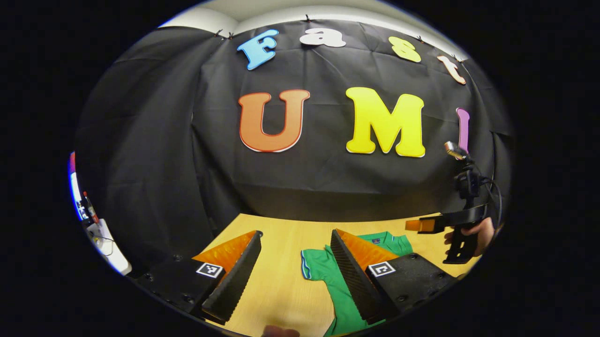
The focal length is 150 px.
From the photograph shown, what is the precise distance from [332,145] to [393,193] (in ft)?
1.117

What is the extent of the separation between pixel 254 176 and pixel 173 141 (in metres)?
0.415

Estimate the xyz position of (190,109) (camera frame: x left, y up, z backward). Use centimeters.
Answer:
(51.3, 32.8, -51.0)

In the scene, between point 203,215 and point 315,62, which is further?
point 203,215

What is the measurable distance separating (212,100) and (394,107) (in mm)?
781

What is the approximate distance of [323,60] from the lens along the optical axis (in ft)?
1.546

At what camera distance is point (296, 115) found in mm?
529

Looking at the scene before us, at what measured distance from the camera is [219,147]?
1.895 feet

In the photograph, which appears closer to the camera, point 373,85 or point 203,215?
point 373,85

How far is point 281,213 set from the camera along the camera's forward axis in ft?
2.005

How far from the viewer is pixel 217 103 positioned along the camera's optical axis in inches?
21.26

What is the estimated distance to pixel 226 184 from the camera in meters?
0.620

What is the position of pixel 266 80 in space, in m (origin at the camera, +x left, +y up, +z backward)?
(0.144, 0.443, -0.529)

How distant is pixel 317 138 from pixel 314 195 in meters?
0.244

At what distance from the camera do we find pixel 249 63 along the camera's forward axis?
520mm

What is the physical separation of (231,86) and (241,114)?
18.7 cm

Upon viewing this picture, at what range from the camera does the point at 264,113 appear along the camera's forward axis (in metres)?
0.547

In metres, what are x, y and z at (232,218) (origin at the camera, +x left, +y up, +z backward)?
(0.334, -0.273, -0.660)

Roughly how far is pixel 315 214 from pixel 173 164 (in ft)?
2.147

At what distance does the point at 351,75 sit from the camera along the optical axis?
0.464 metres
